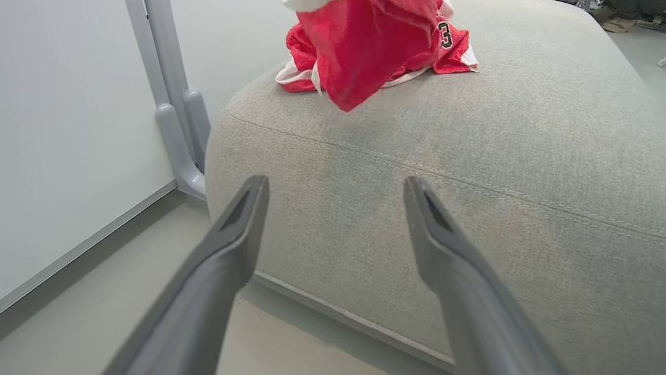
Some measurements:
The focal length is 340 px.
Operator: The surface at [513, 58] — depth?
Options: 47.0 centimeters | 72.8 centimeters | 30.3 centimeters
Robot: 47.0 centimeters
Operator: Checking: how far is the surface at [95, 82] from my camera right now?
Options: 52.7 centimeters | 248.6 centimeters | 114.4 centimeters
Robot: 52.7 centimeters
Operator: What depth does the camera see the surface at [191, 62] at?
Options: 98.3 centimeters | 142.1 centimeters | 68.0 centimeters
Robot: 68.0 centimeters
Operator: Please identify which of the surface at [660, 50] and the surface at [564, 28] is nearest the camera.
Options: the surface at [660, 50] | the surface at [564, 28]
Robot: the surface at [564, 28]
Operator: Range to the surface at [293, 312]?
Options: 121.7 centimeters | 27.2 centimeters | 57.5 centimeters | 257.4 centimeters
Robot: 57.5 centimeters
